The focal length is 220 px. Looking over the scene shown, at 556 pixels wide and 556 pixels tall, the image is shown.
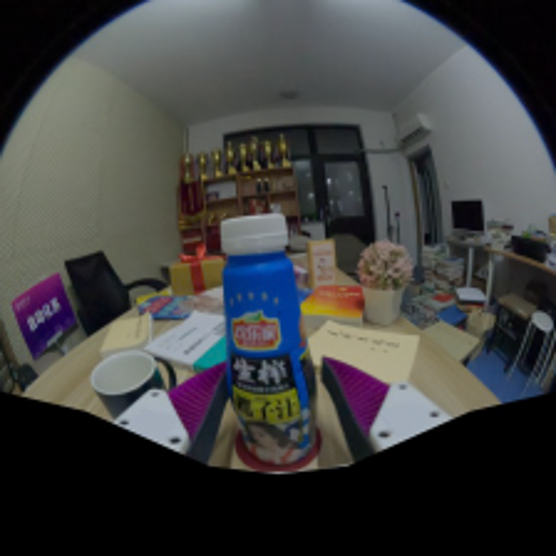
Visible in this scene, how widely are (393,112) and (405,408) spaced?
13.772 ft

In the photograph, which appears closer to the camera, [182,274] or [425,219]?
[182,274]

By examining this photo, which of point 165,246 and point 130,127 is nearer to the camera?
point 130,127

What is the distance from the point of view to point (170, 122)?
214.9 centimetres

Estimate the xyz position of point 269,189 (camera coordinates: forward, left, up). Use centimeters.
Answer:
(284.7, 14.0, 120.7)

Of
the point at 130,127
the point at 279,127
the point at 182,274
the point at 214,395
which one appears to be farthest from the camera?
the point at 279,127

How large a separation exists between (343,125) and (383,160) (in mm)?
842

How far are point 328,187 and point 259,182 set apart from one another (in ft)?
3.34

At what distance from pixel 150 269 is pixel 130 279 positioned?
0.37 m

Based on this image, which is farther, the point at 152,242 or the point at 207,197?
the point at 207,197

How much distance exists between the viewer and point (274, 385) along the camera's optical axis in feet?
0.34

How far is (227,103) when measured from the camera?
2.24m

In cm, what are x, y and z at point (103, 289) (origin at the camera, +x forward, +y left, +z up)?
(110.4, 120.4, -8.5)

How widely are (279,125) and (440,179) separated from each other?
250.2 centimetres

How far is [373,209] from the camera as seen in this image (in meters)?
2.97

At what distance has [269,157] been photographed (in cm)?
271.6

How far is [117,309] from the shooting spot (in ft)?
3.88

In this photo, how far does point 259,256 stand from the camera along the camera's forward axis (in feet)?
0.35

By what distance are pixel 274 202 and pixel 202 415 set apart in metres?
3.03

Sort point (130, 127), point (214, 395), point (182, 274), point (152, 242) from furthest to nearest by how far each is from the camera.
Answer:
point (152, 242) > point (130, 127) > point (182, 274) > point (214, 395)

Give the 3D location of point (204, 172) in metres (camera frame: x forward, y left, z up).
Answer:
(2.769, 1.087, 1.519)

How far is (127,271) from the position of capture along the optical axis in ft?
5.77

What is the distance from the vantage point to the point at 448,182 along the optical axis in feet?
6.49
